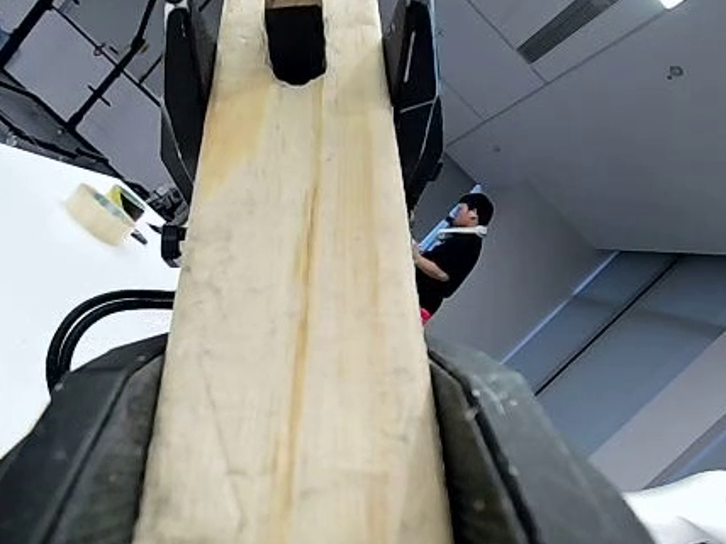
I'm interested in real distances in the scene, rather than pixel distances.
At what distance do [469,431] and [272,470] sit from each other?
1.05 inches

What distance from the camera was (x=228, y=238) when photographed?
93mm

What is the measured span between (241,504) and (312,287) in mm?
37

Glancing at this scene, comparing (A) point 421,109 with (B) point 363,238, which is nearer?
(B) point 363,238

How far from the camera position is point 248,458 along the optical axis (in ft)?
0.221

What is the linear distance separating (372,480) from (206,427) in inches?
0.96

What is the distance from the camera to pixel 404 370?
8.1 centimetres

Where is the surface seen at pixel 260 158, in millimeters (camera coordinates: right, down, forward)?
(-21, -23, 106)

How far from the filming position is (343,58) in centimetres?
13.1

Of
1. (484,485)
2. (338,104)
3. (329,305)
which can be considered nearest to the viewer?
(484,485)

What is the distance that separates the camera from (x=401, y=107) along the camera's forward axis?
0.131 metres

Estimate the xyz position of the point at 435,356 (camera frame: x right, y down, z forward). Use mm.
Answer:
(12, 14, 85)

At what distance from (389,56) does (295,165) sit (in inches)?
1.78

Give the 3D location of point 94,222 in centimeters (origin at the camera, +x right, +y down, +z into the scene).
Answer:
(-43.4, -8.0, 80.4)

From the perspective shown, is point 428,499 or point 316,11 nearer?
point 428,499

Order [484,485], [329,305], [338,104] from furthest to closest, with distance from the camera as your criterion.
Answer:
1. [338,104]
2. [329,305]
3. [484,485]

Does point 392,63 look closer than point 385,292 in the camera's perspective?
No

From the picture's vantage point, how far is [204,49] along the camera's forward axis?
12.9cm

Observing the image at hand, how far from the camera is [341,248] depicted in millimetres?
94

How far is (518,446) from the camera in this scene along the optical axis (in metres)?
0.062

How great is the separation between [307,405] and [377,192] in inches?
1.94

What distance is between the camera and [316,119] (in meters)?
0.115

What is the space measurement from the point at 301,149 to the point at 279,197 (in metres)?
0.014
